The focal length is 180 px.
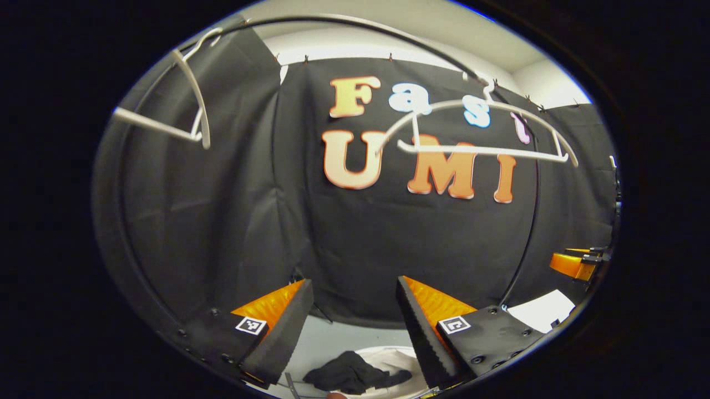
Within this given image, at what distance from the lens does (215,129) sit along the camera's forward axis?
46.7cm

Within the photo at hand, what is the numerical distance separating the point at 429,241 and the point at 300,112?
107.0 centimetres

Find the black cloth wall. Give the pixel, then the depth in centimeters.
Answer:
(222, 221), 55.1 centimeters

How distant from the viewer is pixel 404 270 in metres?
0.875

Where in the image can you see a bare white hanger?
(191, 108)

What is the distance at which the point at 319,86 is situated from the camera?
0.840 metres

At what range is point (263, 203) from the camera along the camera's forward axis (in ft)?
2.555

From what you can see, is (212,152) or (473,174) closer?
(212,152)

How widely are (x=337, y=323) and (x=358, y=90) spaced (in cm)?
169.3

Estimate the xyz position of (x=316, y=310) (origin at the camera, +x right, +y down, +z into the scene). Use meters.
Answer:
(-0.251, 0.830, 0.964)

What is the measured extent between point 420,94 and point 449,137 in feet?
1.145

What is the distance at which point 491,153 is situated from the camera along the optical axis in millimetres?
702

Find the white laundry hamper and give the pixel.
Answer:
(396, 360)

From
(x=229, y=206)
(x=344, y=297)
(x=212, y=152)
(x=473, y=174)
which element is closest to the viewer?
(x=212, y=152)

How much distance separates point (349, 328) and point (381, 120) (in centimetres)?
147.4

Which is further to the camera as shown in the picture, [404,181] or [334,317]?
[334,317]

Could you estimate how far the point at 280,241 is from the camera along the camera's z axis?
828 mm

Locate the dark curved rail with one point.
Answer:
(332, 19)

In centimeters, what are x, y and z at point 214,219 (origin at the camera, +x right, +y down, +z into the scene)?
(-52.3, 7.6, 51.4)

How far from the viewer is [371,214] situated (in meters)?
0.861

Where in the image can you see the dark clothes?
(355, 376)

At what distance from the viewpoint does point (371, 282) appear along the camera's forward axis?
907 mm
